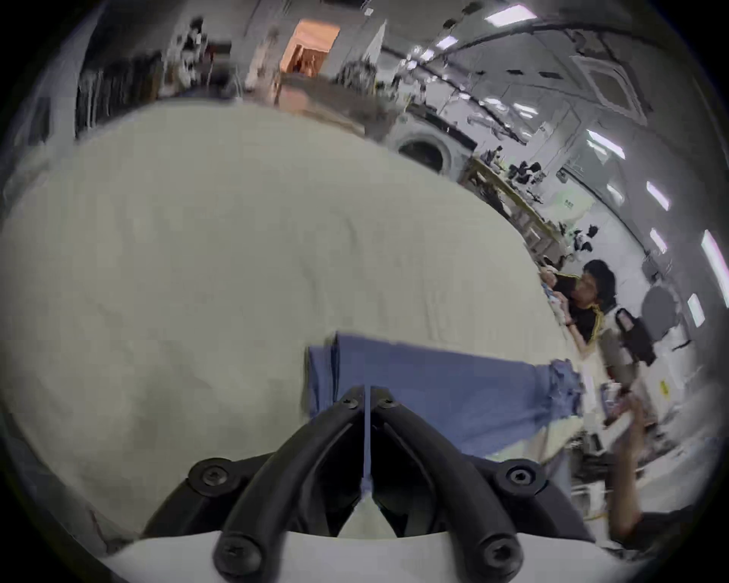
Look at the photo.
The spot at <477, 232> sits 58.7 centimetres from the camera.
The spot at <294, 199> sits 27.8 centimetres from the camera.
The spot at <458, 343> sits 27.7 centimetres from the camera.
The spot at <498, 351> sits 31.9 centimetres from the camera.
